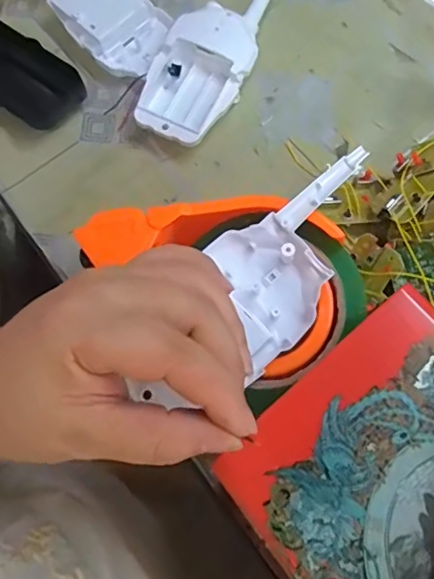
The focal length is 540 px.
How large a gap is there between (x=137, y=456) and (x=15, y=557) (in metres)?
0.126

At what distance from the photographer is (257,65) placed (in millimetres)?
381

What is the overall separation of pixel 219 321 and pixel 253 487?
0.229 ft

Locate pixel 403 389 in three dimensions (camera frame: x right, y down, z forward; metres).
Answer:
(0.080, 0.042, 0.224)

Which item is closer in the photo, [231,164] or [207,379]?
[207,379]

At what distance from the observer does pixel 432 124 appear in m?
0.353

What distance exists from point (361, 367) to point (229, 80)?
0.230 metres

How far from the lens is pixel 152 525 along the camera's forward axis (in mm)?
386

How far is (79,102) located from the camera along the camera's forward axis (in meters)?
0.398

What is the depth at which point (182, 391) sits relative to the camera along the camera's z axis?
0.190 meters

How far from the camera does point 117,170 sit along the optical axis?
381mm

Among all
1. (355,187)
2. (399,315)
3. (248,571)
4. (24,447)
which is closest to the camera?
(24,447)

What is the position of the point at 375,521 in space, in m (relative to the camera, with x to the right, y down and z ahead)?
(0.062, 0.089, 0.211)

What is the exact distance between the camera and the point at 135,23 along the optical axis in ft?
1.316

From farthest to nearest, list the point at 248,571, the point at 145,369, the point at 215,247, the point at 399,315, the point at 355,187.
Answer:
the point at 248,571, the point at 355,187, the point at 215,247, the point at 399,315, the point at 145,369

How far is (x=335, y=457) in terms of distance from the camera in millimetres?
221

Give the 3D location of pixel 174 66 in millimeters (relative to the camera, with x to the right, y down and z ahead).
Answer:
(-29, -155, 364)

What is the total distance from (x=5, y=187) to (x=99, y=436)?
25.7 centimetres

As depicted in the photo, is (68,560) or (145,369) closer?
(145,369)

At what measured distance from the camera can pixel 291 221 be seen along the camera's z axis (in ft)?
0.888

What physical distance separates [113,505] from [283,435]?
0.655 feet

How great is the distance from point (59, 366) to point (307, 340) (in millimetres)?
125

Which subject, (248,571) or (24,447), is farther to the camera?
(248,571)
